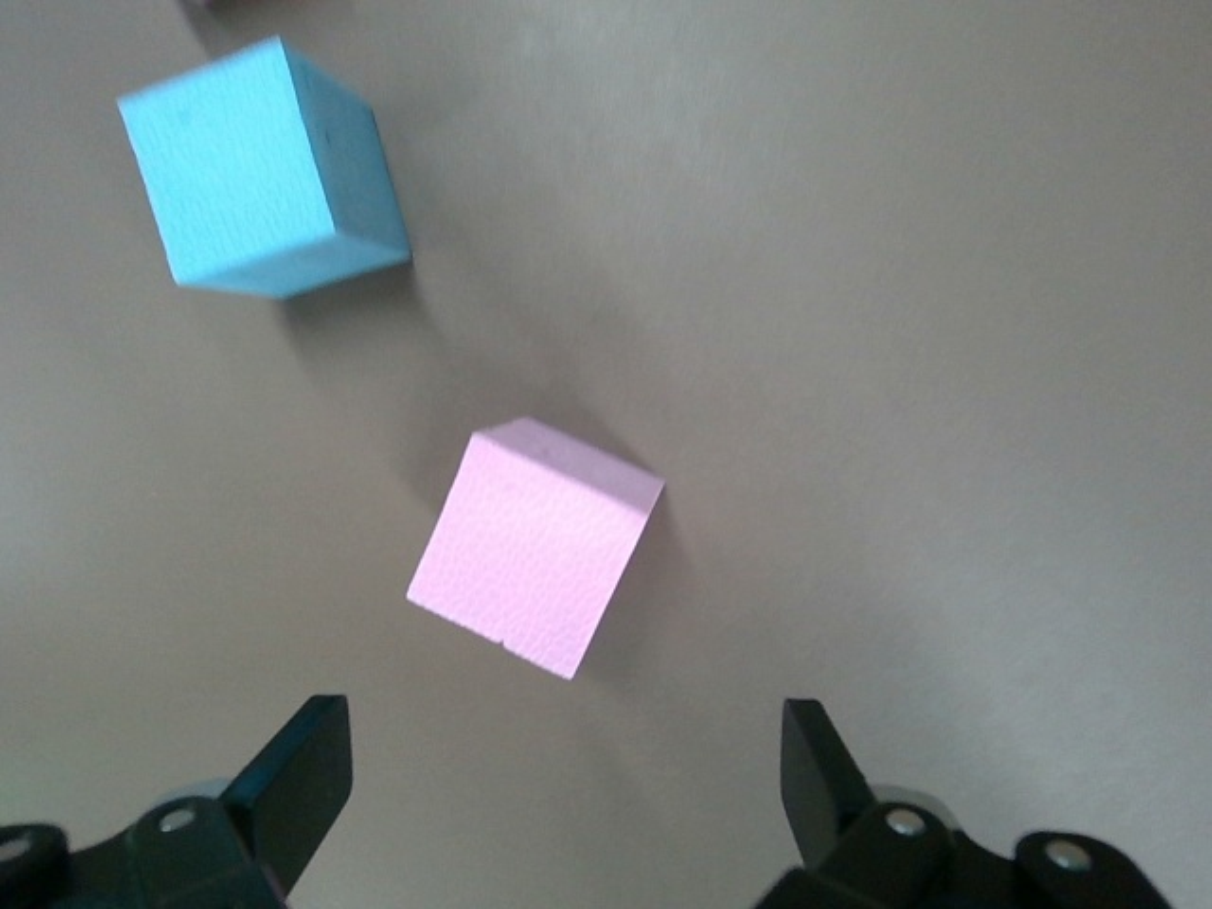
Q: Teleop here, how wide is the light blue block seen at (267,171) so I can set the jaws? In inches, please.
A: roughly 3.3 in
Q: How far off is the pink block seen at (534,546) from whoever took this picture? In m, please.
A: 0.231 m from the camera.
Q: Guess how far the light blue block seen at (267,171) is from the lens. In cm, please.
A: Looks like 22.8 cm.
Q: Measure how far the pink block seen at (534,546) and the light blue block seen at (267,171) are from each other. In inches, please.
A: They're about 5.7 in apart.
